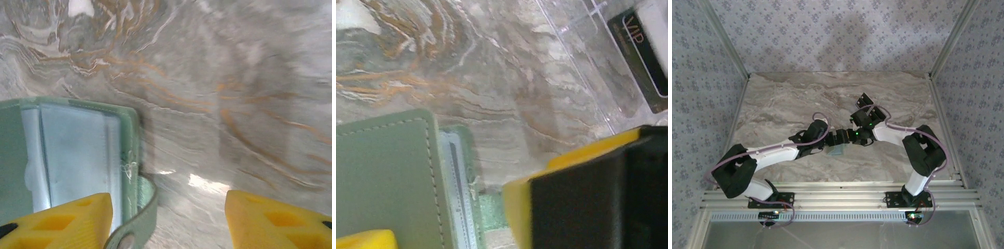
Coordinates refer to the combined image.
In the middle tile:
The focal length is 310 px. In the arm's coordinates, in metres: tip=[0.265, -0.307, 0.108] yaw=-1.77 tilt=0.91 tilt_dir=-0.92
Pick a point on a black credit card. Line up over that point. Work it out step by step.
Black credit card: at (649, 61)
Going straight down, the gripper lands at: (438, 224)
Error right in the image ≈ 0.152 m
Error up in the image ≈ 0.120 m
Image right, in the arm's axes = (cos(yaw), sin(yaw)) = (cos(-1.77), sin(-1.77)) = (-0.198, -0.980)
Image up, in the arm's axes = (-sin(yaw), cos(yaw)) = (0.980, -0.198)
Move = error right · image right + error up · image up = 0.152 · (-0.198, -0.980) + 0.120 · (0.980, -0.198) = (0.088, -0.173) m
New position = tip + move = (0.265, -0.307) + (0.088, -0.173) = (0.353, -0.480) m
Distance to move = √(0.088² + (-0.173)²) = 0.194 m
Lined up already (within 0.02 m)? 0.194 ≥ 0.02, so no
